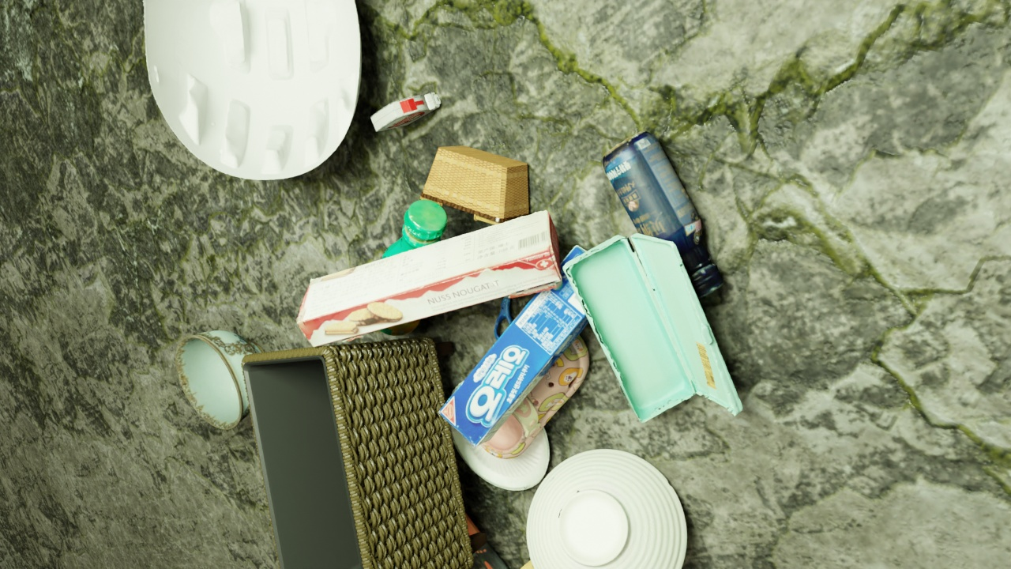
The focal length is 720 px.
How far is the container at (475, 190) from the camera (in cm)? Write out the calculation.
Edges: (428, 174), (529, 202)
True span ≈ 11.4 cm
Span in the image = sqrt((529 - 428)^2 + (202 - 174)^2) = 105 px
Depth = focal length * true span / span in the image = 720 * 11.4 / 105 = 78.2 cm
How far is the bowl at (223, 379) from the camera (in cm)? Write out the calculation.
Edges: (218, 330), (218, 428)
True span ≈ 15.8 cm
Span in the image = 428 - 330 = 98 px
Depth = focal length * true span / span in the image = 720 * 15.8 / 98 = 116.1 cm
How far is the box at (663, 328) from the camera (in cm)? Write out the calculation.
Edges: (650, 236), (735, 415)
True span ≈ 18.6 cm
Span in the image = sqrt((735 - 650)^2 + (415 - 236)^2) = 198 px
Depth = focal length * true span / span in the image = 720 * 18.6 / 198 = 67.6 cm
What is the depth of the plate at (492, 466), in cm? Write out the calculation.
Edges: (456, 448), (550, 450)
True span ≈ 11.9 cm
Span in the image = sqrt((550 - 456)^2 + (450 - 448)^2) = 94 px
Depth = focal length * true span / span in the image = 720 * 11.9 / 94 = 91.1 cm
